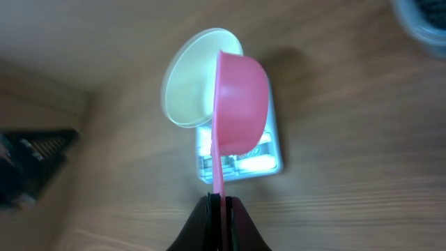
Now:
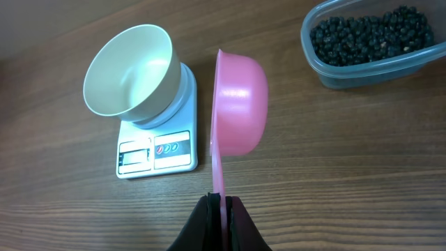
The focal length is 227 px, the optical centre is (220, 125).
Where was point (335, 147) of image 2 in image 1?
out of view
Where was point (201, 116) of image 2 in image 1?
[277, 114]
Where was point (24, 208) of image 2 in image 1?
[131, 210]
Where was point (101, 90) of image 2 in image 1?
[179, 101]
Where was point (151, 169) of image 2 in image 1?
[236, 174]
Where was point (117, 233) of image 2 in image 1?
hidden
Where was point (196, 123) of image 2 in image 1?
[276, 124]
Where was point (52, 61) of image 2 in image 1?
[134, 80]
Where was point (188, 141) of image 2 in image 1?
[270, 143]
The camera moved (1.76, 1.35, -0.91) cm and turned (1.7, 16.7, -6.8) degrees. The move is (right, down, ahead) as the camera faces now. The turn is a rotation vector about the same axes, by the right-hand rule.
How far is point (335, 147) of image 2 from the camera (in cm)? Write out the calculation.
In image 1: out of view, so can't triangulate
Estimated depth ~ 29.6 cm
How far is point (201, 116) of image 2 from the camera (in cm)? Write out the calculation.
In image 1: (277, 114)
Lens distortion: small
Without the rotation = (277, 114) rotated by (-1.7, -16.7, 6.8) degrees = (210, 124)
Shift in x = 210 - 201 = 9 px, too small to triangulate
Estimated depth ~ 39.0 cm
